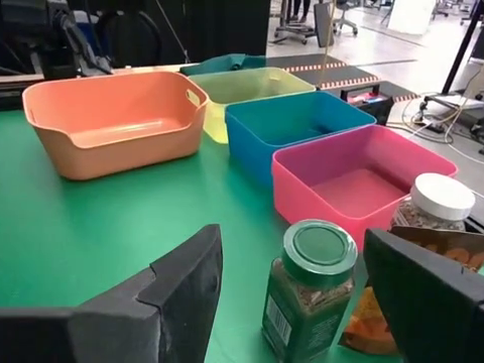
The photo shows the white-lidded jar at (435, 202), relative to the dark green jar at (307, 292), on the right.
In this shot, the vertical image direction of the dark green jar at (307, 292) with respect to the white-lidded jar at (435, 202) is down.
